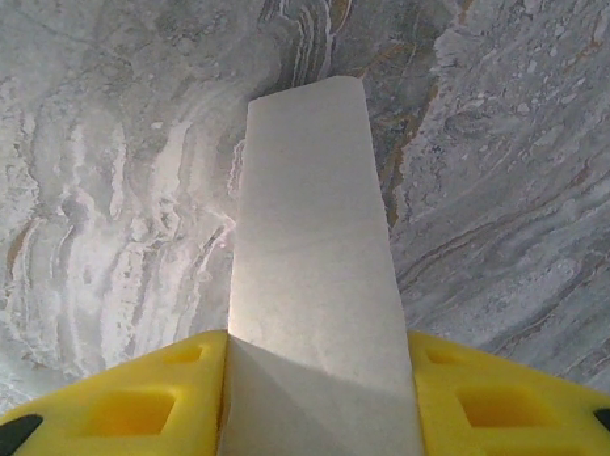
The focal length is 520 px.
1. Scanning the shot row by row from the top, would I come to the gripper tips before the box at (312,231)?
No.
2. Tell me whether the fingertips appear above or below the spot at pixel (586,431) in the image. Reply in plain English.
In the image, the fingertips are above the spot at pixel (586,431).
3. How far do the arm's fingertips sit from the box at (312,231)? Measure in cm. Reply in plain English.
Measured from the fingertips, the box at (312,231) is 2.3 cm away.
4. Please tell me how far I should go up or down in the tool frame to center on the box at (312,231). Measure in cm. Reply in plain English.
For the arm to point straight at the box at (312,231), its up/down shift in the gripper frame is 2.0 cm up.
